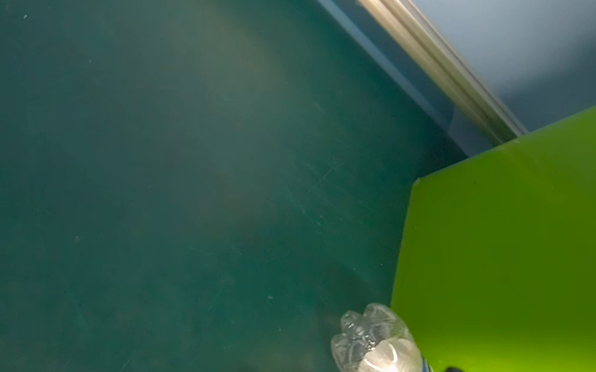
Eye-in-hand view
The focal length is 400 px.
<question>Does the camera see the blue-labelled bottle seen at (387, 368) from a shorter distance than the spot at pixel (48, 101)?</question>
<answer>Nope</answer>
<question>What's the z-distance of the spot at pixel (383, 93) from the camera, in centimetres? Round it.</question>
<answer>52</answer>
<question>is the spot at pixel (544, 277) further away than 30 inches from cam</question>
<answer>Nope</answer>
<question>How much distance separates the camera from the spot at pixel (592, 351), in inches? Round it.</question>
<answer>12</answer>
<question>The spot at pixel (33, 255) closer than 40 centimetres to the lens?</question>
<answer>Yep</answer>
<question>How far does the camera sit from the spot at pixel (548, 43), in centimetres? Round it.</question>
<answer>48</answer>
